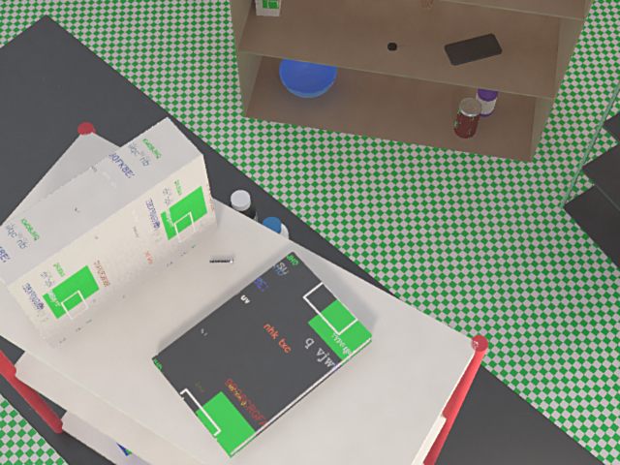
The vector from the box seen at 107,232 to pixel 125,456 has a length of 0.61 m.
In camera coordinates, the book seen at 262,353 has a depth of 0.89 m.
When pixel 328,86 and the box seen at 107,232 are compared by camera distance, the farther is pixel 328,86.
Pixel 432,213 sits 2.62 m from the camera.
